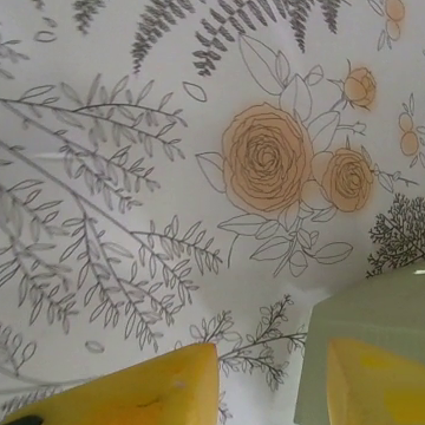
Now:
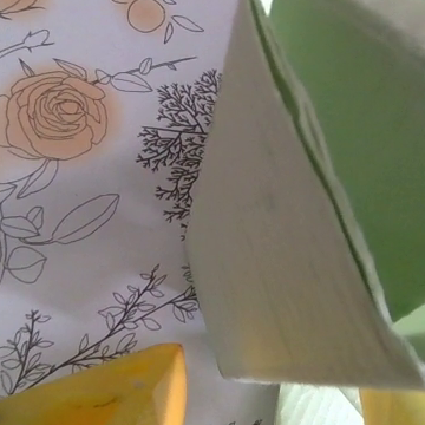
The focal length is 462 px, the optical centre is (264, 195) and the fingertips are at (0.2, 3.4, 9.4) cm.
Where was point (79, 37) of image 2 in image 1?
[377, 138]
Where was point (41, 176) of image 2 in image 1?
[326, 213]
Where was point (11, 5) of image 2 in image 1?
[357, 99]
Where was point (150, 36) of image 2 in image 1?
[405, 158]
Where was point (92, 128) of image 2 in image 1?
[359, 198]
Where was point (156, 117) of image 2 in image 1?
[387, 210]
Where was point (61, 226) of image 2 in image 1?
[322, 250]
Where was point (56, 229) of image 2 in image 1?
[318, 250]
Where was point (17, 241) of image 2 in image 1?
[300, 246]
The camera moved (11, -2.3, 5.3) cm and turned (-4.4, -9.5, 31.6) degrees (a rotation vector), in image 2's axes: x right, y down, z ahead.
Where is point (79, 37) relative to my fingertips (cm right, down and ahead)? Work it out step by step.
In image 1: (377, 138)
Lens distortion: small
With the camera's turn undone = (377, 138) rotated by (4.4, 9.5, -31.6) degrees = (400, 24)
Disparity in x = 400 − 79 = 321 px
Pixels from centre = 400 − 264 = 136 px
Depth = (focal length × move right − pixels from centre × move ahead) ÷ disparity = (462 × 11 − 136 × 5.3) ÷ 321 = (5082 − 720.8) ÷ 321 = 4361.2 ÷ 321 = 13.6 cm
Right of the camera = (x − centre x) × depth ÷ focal length = (79 − 264) × 13.6 ÷ 462 = -5.4 cm
Down from the camera = (y − centre y) × depth ÷ focal length = (37 − 195) × 13.6 ÷ 462 = -4.7 cm
From the fingertips = (right, down, depth) − fingertips = (-5.4, -4.7, 13.6) − (0.2, 3.4, 9.4) = (-5.6, -8.1, 4.2) cm
Between the fingers? no
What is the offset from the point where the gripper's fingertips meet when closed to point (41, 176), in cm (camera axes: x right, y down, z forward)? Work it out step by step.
In image 1: (326, 213)
Lens distortion: small
With the camera's turn undone = (326, 213) rotated by (4.4, 9.5, -31.6) degrees = (393, 121)
Disparity in x = 393 − 41 = 352 px
Pixels from centre = 393 − 264 = 129 px
Depth = (focal length × move right − pixels from centre × move ahead) ÷ disparity = (462 × 11 − 129 × 5.3) ÷ 352 = (5082 − 683.7) ÷ 352 = 4398.3 ÷ 352 = 12.5 cm
Right of the camera = (x − centre x) × depth ÷ focal length = (41 − 264) × 12.5 ÷ 462 = -6.0 cm
Down from the camera = (y − centre y) × depth ÷ focal length = (176 − 195) × 12.5 ÷ 462 = -0.5 cm
From the fingertips = (right, down, depth) − fingertips = (-6.0, -0.5, 12.5) − (0.2, 3.4, 9.4) = (-6.2, -3.9, 3.1) cm
Between the fingers? no
